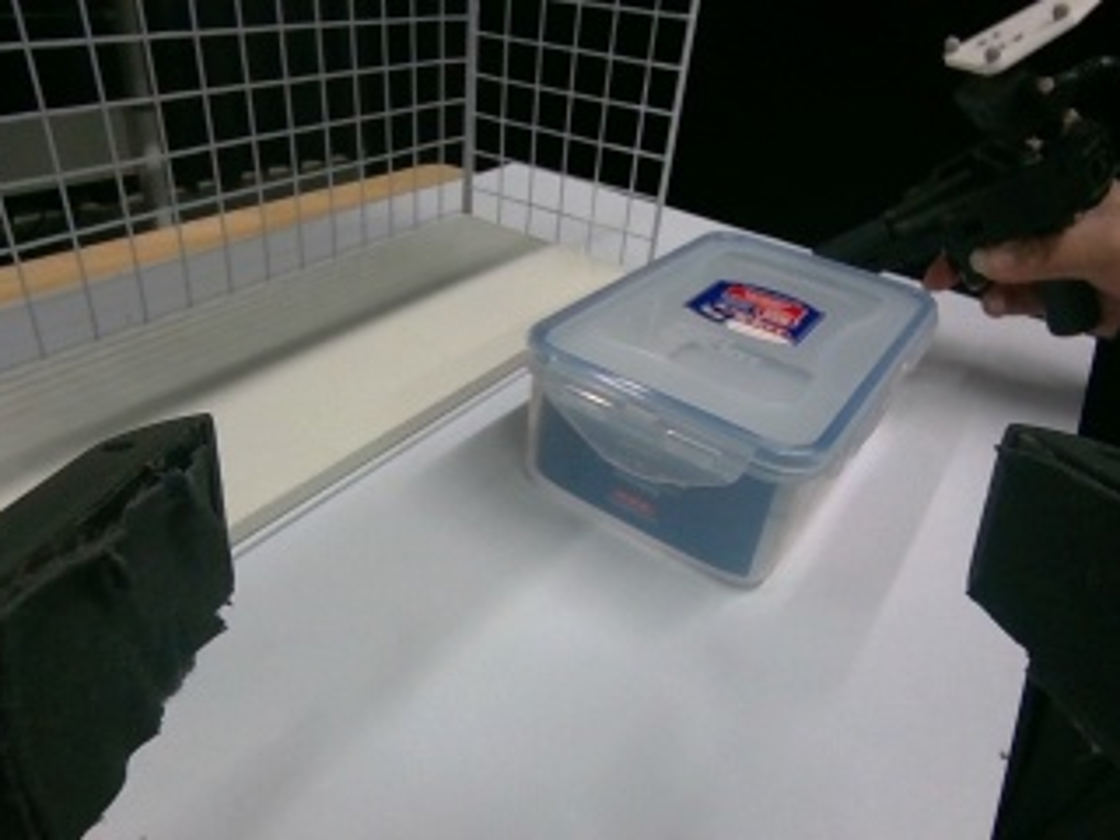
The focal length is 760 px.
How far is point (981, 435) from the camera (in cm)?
39.6
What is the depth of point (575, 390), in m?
0.288
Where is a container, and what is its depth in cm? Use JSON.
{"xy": [733, 376], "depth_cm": 29.6}
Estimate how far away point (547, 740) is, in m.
0.228
